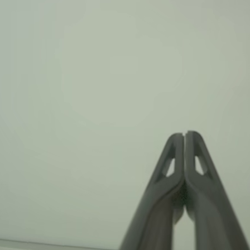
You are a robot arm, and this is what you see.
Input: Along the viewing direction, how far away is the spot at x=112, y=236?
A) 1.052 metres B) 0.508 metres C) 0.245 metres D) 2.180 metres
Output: A
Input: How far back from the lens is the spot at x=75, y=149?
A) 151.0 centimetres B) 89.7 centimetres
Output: B
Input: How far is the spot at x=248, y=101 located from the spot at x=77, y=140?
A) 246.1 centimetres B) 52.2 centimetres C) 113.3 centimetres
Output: B
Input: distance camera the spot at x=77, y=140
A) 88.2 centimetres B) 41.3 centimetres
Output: A
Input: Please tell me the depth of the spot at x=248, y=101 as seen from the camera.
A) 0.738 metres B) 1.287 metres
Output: A
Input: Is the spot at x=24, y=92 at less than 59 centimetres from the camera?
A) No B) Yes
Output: A
